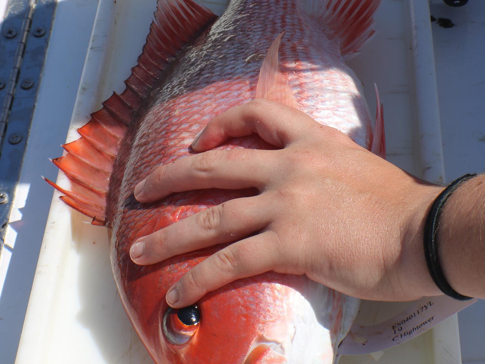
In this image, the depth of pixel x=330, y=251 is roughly 37.2 cm.
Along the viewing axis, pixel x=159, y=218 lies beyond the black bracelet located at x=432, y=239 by 9.4 cm.
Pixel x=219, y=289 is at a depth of 38.7 cm.
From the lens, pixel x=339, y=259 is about 37.0 cm away.
